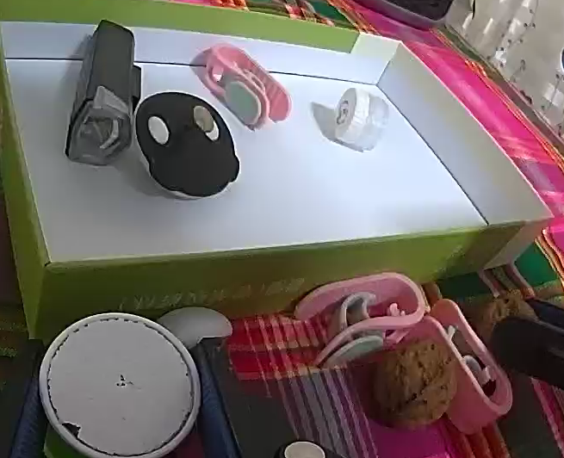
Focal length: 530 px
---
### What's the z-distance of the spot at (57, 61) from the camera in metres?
0.215 m

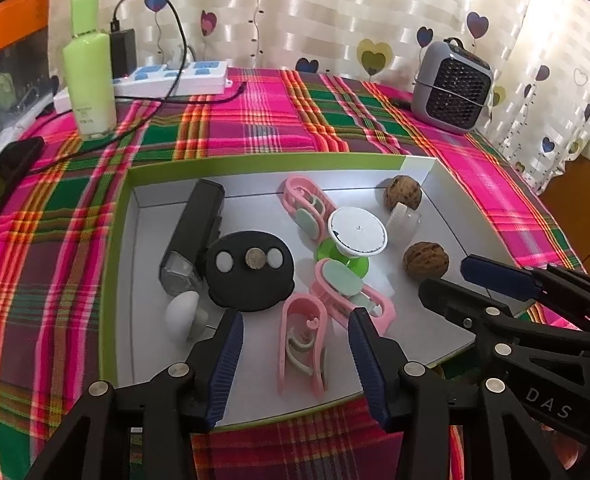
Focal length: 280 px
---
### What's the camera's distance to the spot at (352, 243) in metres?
0.141 m

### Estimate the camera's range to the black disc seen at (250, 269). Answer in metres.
0.137 m

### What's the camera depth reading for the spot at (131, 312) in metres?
0.127 m

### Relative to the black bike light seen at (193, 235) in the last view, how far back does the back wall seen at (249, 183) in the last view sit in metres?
0.050 m

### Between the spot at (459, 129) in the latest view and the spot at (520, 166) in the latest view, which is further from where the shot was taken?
the spot at (520, 166) in the latest view

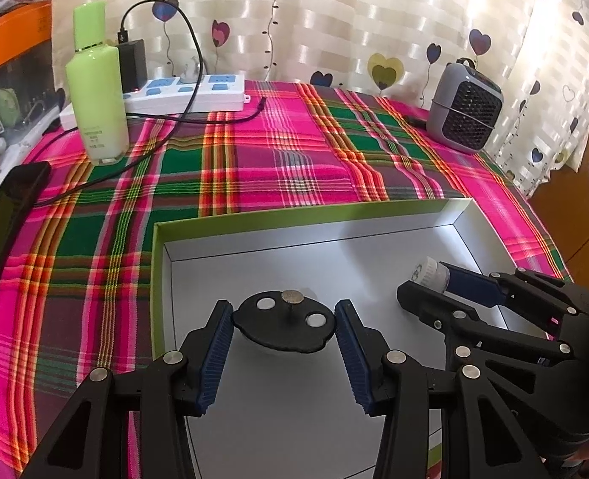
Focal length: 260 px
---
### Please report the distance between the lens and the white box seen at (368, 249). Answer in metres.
0.177 m

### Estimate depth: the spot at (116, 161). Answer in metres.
0.192 m

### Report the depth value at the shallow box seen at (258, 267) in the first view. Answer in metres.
0.142 m

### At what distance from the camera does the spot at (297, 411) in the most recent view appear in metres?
0.109 m

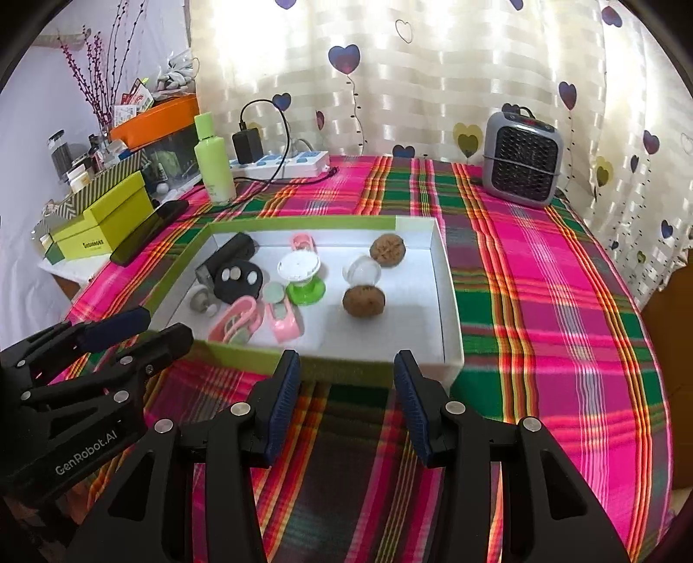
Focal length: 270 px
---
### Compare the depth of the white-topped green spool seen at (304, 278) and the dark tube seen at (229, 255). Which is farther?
the dark tube

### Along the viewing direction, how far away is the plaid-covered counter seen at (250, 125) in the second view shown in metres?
0.249 m

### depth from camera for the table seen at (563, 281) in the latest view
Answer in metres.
0.205 m

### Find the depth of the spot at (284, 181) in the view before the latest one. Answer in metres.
0.207 m

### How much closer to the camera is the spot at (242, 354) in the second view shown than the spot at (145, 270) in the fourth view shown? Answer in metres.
0.152 m

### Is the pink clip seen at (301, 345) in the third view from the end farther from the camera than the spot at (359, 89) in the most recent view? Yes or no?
no

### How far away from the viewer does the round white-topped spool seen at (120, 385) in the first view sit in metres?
0.100 m

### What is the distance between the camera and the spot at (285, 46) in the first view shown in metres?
0.276 m

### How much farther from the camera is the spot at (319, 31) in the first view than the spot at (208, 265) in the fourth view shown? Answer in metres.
0.060 m

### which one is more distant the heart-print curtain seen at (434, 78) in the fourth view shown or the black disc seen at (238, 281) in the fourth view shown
the heart-print curtain

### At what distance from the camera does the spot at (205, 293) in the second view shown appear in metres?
0.140 m

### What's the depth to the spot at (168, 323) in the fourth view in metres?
0.207 m

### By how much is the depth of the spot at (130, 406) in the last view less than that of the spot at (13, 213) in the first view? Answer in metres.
0.070 m

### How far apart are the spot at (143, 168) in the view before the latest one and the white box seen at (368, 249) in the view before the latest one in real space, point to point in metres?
0.196 m

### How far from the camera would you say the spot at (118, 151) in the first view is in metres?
0.179 m

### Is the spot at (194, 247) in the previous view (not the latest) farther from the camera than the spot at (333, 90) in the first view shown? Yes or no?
no

